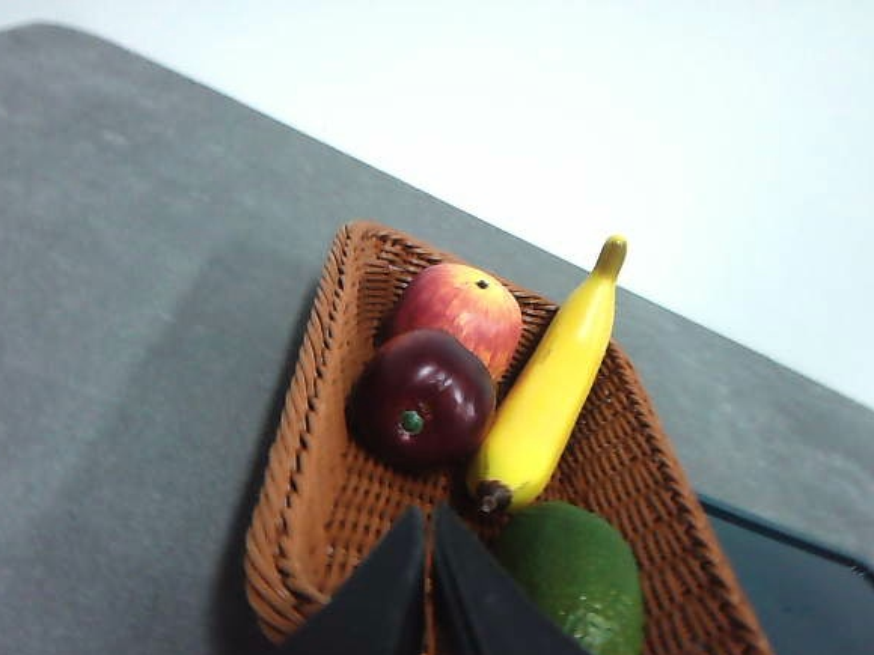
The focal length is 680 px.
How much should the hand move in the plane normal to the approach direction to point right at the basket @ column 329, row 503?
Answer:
left 41 millimeters, down 78 millimeters
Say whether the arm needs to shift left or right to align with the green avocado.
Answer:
right
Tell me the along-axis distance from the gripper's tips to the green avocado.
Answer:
about 97 millimeters
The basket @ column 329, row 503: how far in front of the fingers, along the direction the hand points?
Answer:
about 132 millimeters
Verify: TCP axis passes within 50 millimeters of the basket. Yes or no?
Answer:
no
